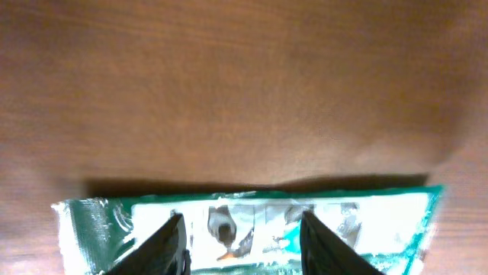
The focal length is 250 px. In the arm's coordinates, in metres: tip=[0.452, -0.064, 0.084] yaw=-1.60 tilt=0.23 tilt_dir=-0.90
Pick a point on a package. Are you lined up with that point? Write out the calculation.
Package: pixel (242, 225)
Where the gripper would land: (221, 145)
Offset right in the image ≈ 0.014 m
Offset up in the image ≈ -0.059 m
Image right, in the arm's axes = (cos(yaw), sin(yaw)) = (cos(-1.60), sin(-1.60)) = (-0.029, -1.000)
Image up, in the arm's axes = (-sin(yaw), cos(yaw)) = (1.000, -0.029)
Move = offset right × image right + offset up × image up = 0.014 × (-0.029, -1.000) + (-0.059) × (1.000, -0.029) = (-0.059, -0.012) m
Target = tip + move = (0.452, -0.064) + (-0.059, -0.012) = (0.393, -0.076) m
Distance to move = √((-0.059)² + (-0.012)²) = 0.060 m
Lined up (within 0.02 m)? 0.060 ≥ 0.02, so no
